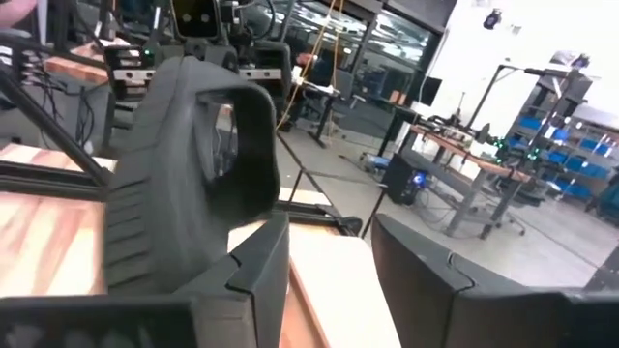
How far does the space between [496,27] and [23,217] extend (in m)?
5.983

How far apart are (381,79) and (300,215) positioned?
15.710 feet

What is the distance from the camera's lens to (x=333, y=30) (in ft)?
15.238

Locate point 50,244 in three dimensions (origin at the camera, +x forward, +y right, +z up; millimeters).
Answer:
(462, -380, -107)

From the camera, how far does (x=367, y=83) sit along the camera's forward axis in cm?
508.8

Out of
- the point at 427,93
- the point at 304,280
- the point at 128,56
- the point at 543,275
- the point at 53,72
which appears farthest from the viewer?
the point at 427,93

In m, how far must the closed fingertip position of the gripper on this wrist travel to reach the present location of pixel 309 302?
0.407

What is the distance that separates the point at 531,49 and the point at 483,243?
3.202 metres

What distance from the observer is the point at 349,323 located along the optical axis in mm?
456

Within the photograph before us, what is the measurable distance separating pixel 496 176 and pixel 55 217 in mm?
3706

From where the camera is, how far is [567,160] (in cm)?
496.1

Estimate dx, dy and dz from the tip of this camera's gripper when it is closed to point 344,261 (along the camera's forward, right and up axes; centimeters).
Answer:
(49.2, 6.0, -15.2)

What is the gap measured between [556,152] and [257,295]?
637.5 centimetres

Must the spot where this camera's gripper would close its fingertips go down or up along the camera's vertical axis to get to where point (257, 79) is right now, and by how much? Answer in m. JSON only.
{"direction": "up", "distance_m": 0.117}

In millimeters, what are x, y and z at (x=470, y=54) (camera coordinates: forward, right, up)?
(5045, 2625, 1891)

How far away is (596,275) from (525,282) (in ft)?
1.998

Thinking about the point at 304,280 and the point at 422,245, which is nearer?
the point at 422,245

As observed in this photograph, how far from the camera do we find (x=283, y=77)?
34.7 centimetres

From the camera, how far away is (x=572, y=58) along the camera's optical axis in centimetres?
435.6

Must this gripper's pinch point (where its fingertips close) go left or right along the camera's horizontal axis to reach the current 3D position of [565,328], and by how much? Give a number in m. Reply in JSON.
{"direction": "right", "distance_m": 0.020}

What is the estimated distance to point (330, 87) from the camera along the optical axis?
190.22 inches

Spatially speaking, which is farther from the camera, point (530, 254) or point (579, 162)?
point (579, 162)

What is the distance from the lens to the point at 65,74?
1362 mm

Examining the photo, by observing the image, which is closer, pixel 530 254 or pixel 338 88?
pixel 530 254

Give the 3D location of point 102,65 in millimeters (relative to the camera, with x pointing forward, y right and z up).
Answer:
(1470, -966, 502)

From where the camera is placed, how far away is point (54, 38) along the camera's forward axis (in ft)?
4.786

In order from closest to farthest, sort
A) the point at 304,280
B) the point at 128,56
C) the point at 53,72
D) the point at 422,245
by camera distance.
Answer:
the point at 422,245 < the point at 128,56 < the point at 304,280 < the point at 53,72
